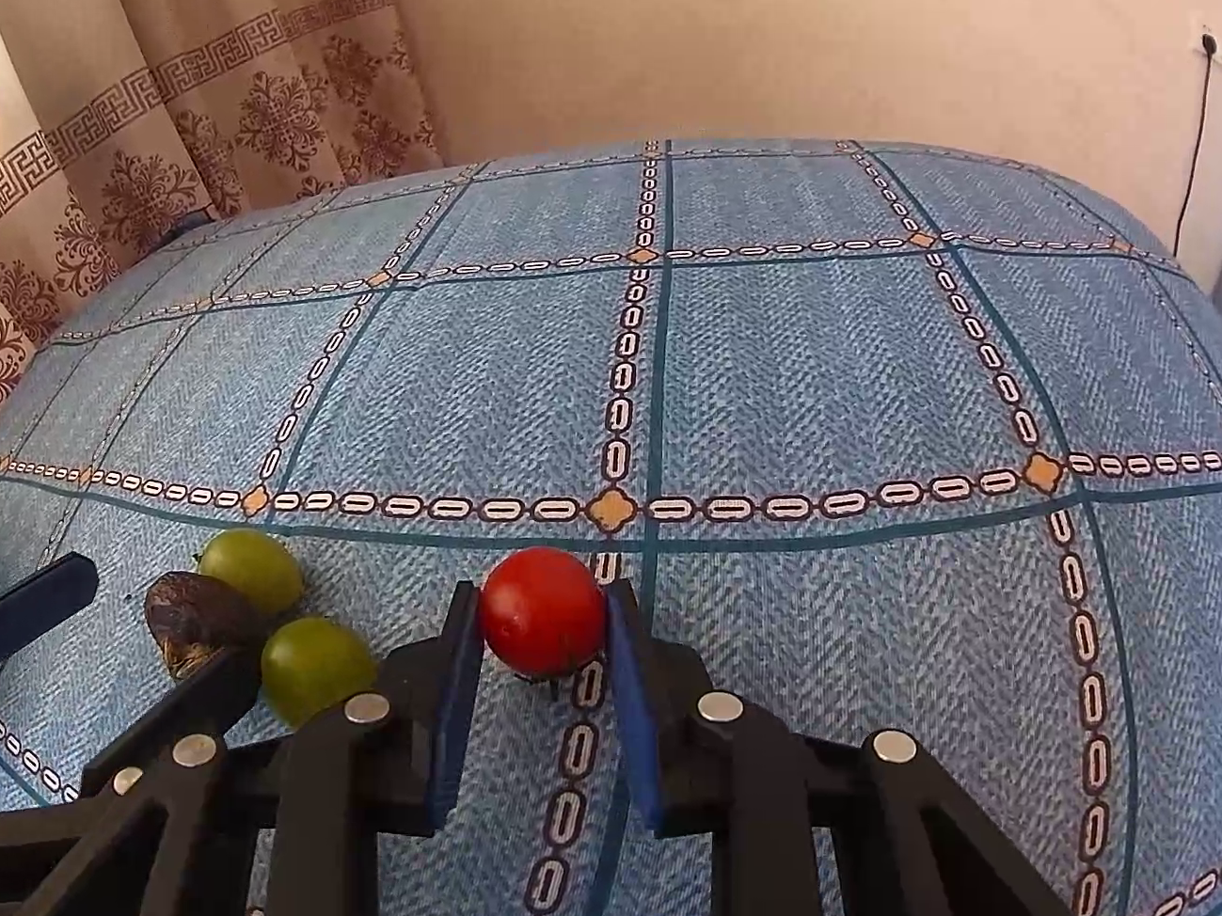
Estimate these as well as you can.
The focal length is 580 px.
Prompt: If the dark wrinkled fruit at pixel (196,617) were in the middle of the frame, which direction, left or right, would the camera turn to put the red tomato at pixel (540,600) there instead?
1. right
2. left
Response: 1. right

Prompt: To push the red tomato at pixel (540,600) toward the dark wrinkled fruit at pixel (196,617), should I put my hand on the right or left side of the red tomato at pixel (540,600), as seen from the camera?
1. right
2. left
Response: 1. right

